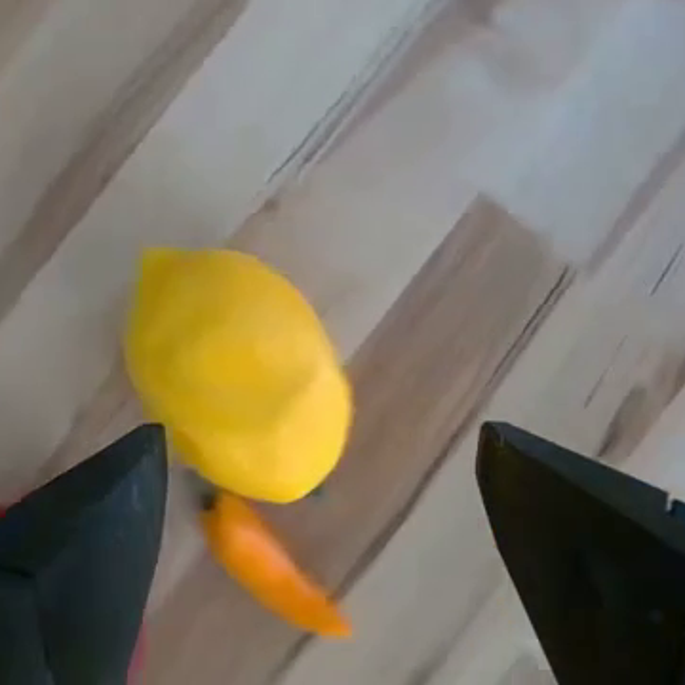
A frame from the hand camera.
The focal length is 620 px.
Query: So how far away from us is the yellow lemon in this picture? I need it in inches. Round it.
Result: 5 inches
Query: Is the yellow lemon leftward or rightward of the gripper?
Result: left
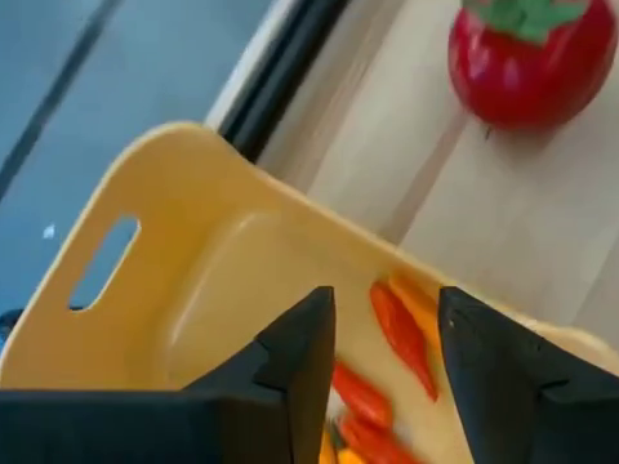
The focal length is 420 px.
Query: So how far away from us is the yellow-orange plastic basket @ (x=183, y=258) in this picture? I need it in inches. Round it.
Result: 8 inches
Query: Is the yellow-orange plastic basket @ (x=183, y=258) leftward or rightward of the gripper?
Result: left
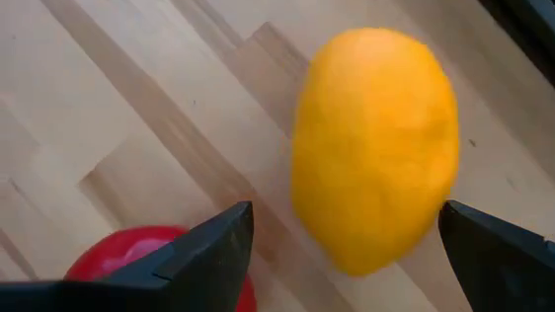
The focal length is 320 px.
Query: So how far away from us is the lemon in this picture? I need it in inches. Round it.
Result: 4 inches
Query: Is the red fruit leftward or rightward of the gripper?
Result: left
